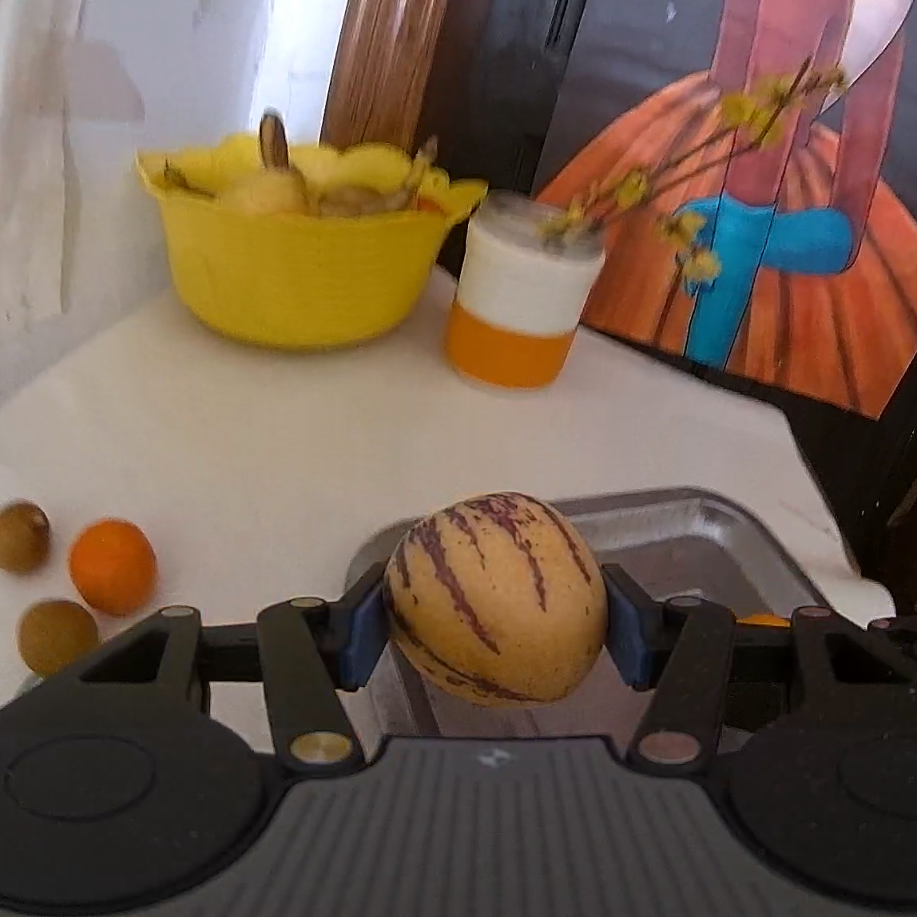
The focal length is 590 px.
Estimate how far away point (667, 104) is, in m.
0.563
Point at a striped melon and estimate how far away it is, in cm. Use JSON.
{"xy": [492, 586], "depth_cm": 11.6}
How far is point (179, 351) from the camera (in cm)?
30.7
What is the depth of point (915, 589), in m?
0.725
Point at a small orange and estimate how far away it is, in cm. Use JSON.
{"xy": [111, 557], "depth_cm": 16.3}
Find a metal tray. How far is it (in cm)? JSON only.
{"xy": [679, 540], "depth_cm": 27.5}
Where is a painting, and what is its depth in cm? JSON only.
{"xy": [834, 230], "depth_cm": 61.7}
